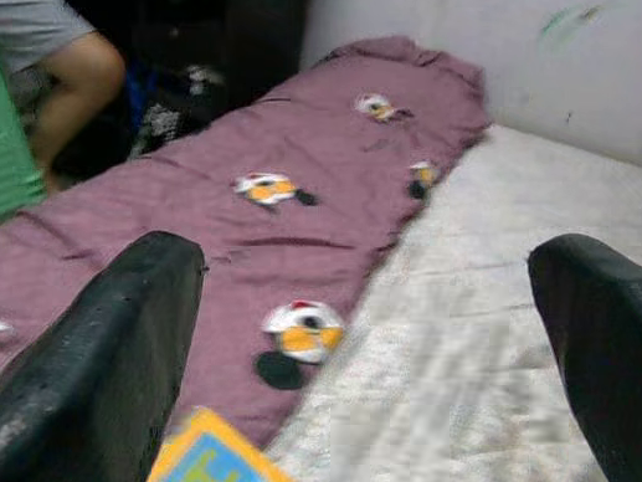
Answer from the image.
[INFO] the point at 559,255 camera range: 9.1 centimeters
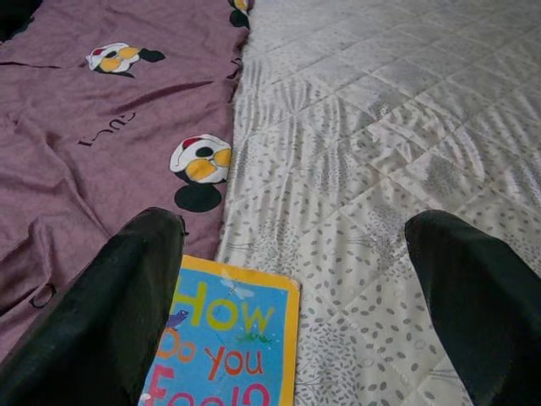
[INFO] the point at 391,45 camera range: 72.0 centimeters
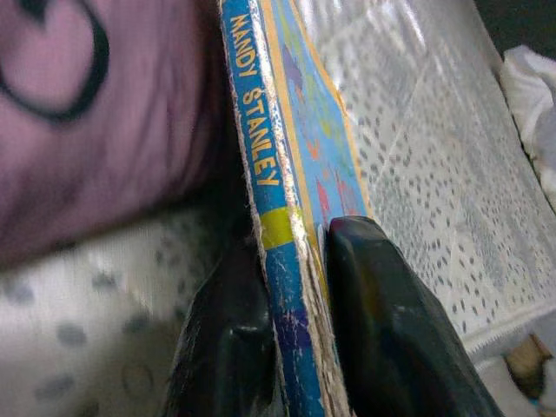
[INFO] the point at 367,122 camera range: 25.0 centimeters
